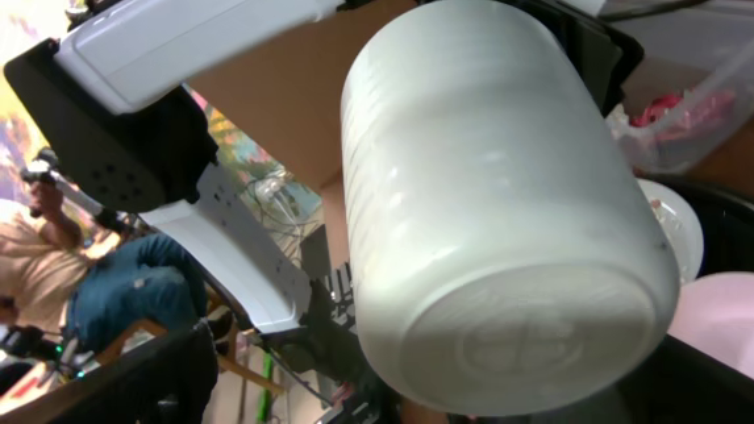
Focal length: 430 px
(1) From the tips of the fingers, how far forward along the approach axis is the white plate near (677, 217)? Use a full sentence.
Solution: Projected onto the approach axis, the distance from the fingertips to the white plate near (677, 217) comes to 312mm.
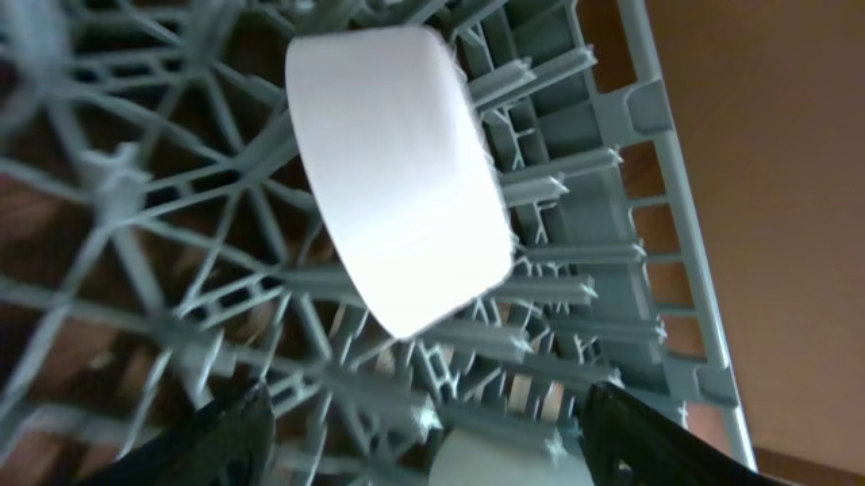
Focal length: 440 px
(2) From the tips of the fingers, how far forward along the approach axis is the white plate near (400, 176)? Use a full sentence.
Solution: Projected onto the approach axis, the distance from the fingertips to the white plate near (400, 176) comes to 50mm.
